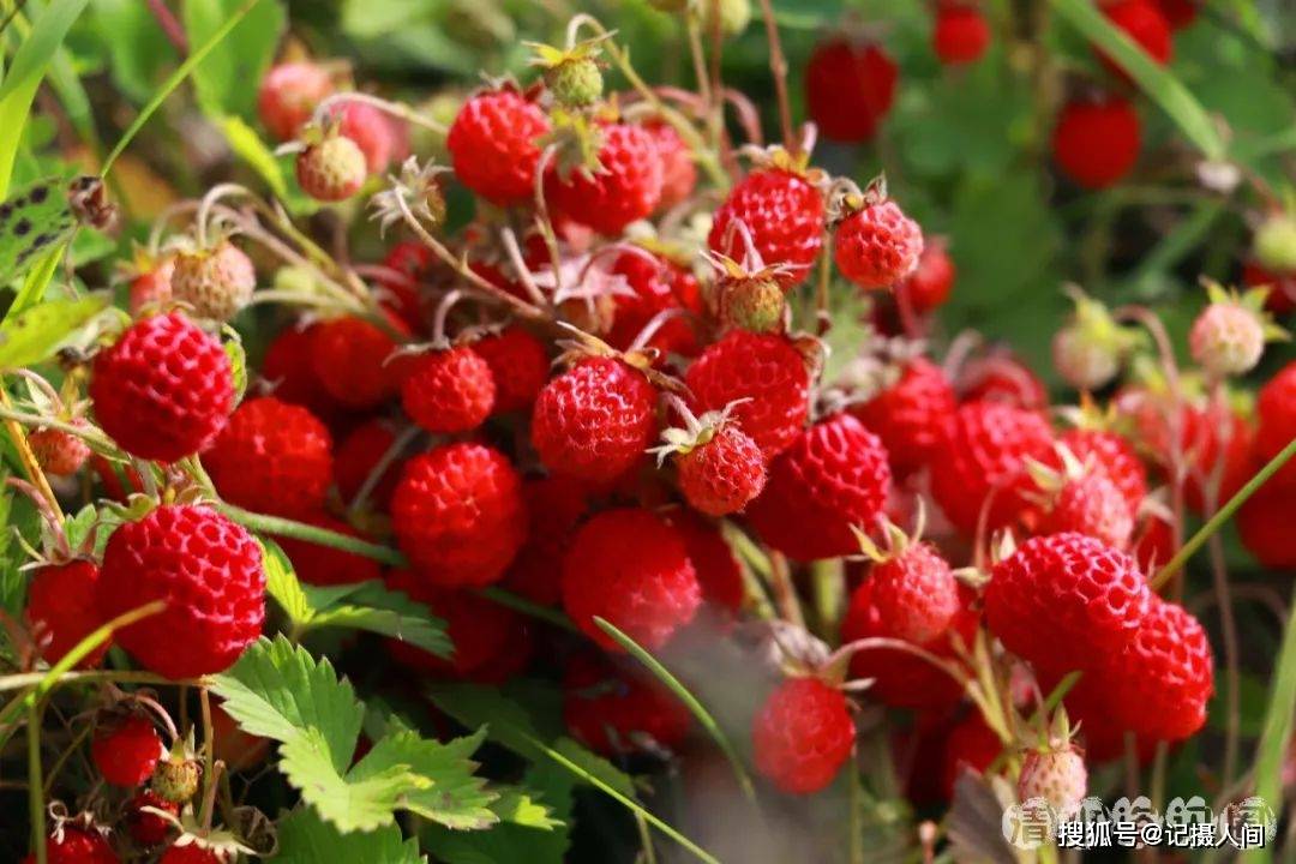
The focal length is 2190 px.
When the point at (586, 666) and the serrated green leaf at pixel (435, 779) are compared by distance to the camera, the closer is the serrated green leaf at pixel (435, 779).
The camera sees the red wild strawberry at pixel (187, 587) at a depth of 7 inches.
A string stretched from the blade of grass at pixel (685, 700) to the point at (586, 666) would measure 1 inch.
The blade of grass at pixel (685, 700) has a depth from the camera of 8 inches.
The point at (577, 694) is at a depth of 9 inches.
The 3D distance between the serrated green leaf at pixel (435, 779) and the point at (1032, 504) comes to 3 inches.
As far as I can tell, the point at (265, 415) is 9 inches from the camera.
